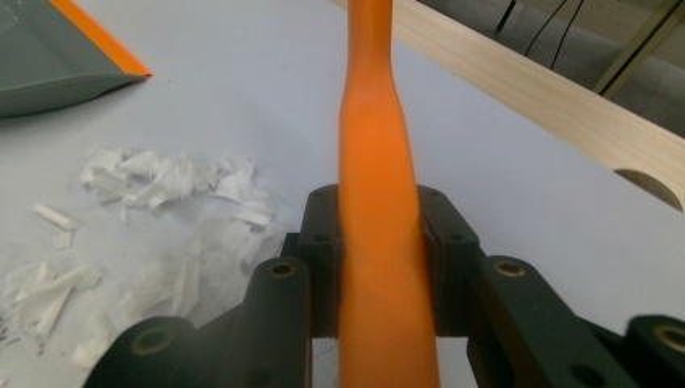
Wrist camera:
distance camera the handle @ <380, 201>
[A] 14 centimeters
[B] 8 centimeters
Answer:
B
Say how far the handle @ <380, 201> is from the surface at <483, 351>.
[A] 4 centimeters
[B] 9 centimeters
[C] 6 centimeters
[D] 2 centimeters
Answer:
A
How far off is the surface at <241, 230> from whoever took this picture?
[A] 19 centimeters
[B] 30 centimeters
[C] 12 centimeters
Answer:
A
Camera distance of the surface at <65, 23>?
[A] 146 centimeters
[B] 84 centimeters
[C] 27 centimeters
[D] 48 centimeters
Answer:
C
Estimate depth: the surface at <483, 351>.
[A] 2 centimeters
[B] 4 centimeters
[C] 7 centimeters
[D] 13 centimeters
Answer:
C
Measure the surface at <382, 112> to the surface at <479, 283>, straight line.
[A] 4 centimeters
[B] 10 centimeters
Answer:
A
